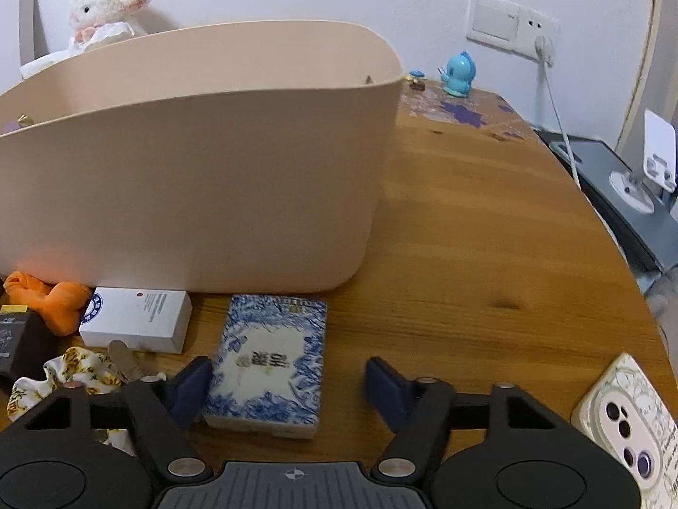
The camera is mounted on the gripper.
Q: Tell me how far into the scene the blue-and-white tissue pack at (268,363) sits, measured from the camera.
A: Around 143 mm
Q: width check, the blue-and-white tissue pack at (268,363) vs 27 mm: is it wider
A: Yes
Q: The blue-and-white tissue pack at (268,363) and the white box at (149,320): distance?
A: Around 68 mm
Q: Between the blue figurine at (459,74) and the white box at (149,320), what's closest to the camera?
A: The white box
